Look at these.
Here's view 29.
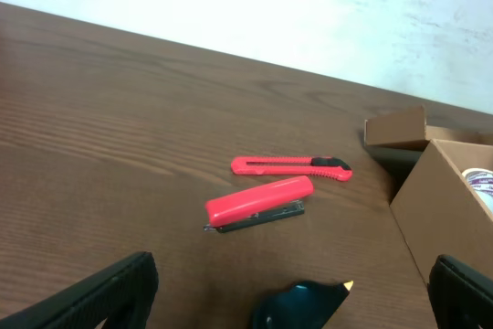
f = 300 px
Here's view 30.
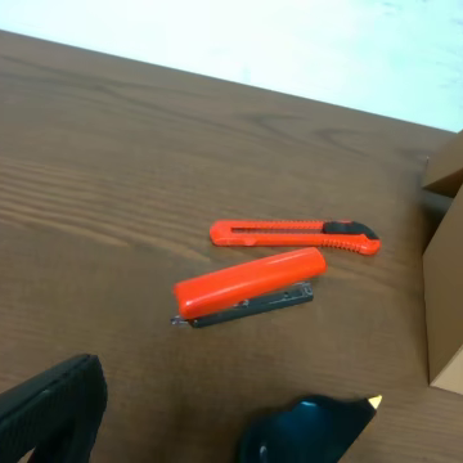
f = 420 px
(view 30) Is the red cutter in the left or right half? Right
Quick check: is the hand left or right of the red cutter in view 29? Left
